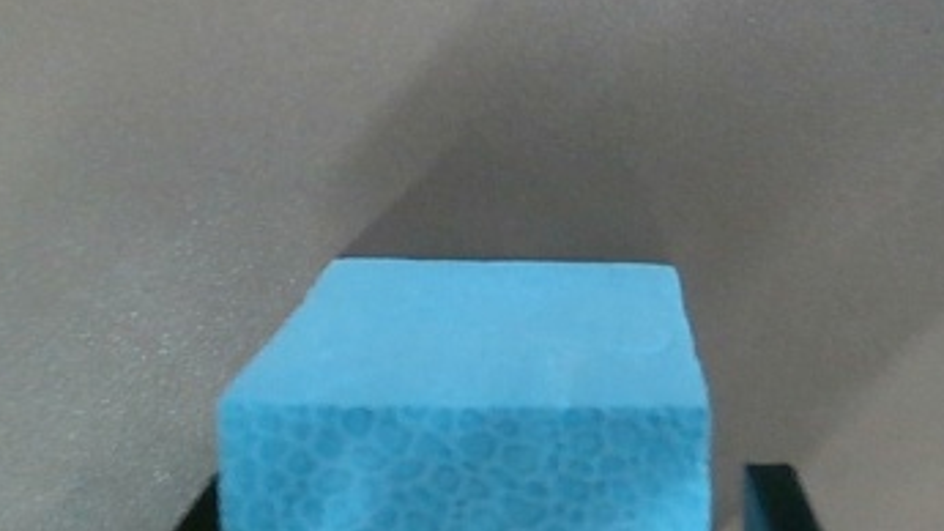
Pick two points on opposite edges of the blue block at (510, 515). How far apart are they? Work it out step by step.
Actual span ≈ 5.7 cm
Edge pixels: (223, 515), (710, 515)
Span in the image = 710 - 223 = 487 px
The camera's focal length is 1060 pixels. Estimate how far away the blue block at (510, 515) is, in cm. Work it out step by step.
Distance from the camera = focal length × actual span / span in the image = 1060 × 5.7 / 487 = 12.4 cm
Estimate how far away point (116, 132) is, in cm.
18.2
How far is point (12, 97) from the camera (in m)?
0.18
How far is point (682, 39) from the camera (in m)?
0.18
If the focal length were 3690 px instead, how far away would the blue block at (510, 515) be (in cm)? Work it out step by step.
Distance from the camera = focal length × actual span / span in the image = 3690 × 5.7 / 487 = 43.2 cm
